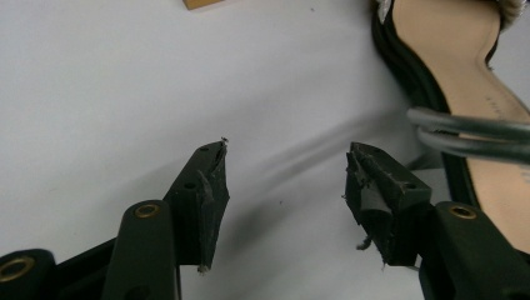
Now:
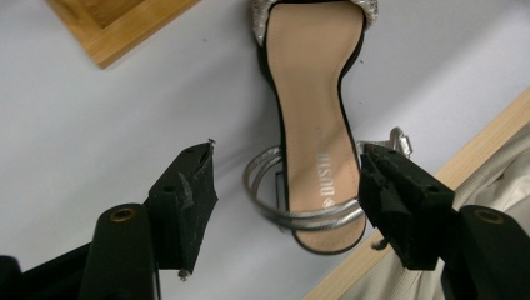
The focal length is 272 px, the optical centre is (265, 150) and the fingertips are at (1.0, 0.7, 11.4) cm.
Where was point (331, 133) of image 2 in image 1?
[509, 109]
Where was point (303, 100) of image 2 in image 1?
[452, 71]
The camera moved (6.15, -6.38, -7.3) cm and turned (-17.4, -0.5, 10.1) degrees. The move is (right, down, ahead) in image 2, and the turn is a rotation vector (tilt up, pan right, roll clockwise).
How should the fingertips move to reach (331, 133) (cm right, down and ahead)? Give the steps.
In image 1: (509, 109)
Lens distortion: small
Without the rotation = (509, 109) rotated by (17.4, 0.5, -10.1) degrees = (525, -34)
Parallax in x = 525 - 331 = 194 px
Pixels from centre = 525 - 265 = 260 px
Depth = (focal length * move right - pixels from centre * move ahead) / parallax = (272 * 6.15 - 260 * (-7.3)) / 194 = (1672.8 - (-1898)) / 194 = 3570.8 / 194 = 18.4 cm
Right of the camera = (x - centre x) * depth / focal length = (331 - 265) * 18.4 / 272 = 4.5 cm
Down from the camera = (y - centre y) * depth / focal length = (133 - 150) * 18.4 / 272 = -1.1 cm
Offset = (right, down, depth) - fingertips = (4.5, -1.1, 18.4) - (1.0, 0.7, 11.4) = (3.5, -1.8, 7.0) cm
Is that point where the fingertips would close? no
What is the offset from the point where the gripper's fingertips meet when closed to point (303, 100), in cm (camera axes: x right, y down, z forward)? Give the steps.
In image 1: (452, 71)
Lens distortion: small
Without the rotation = (452, 71) rotated by (17.4, 0.5, -10.1) degrees = (461, -72)
Parallax in y = -72 - 100 = -172 px
Pixels from centre = -72 - 150 = -222 px
Depth = (focal length * move down - pixels from centre * move ahead) / parallax = (272 * (-6.38) - (-222) * (-7.3)) / (-172) = (-1735.36 - 1620.6) / (-172) = -3355.96 / (-172) = 19.5 cm
Right of the camera = (x - centre x) * depth / focal length = (303 - 265) * 19.5 / 272 = 2.7 cm
Down from the camera = (y - centre y) * depth / focal length = (100 - 150) * 19.5 / 272 = -3.6 cm
Offset = (right, down, depth) - fingertips = (2.7, -3.6, 19.5) - (1.0, 0.7, 11.4) = (1.7, -4.3, 8.1) cm
Is that point where the fingertips would close? no
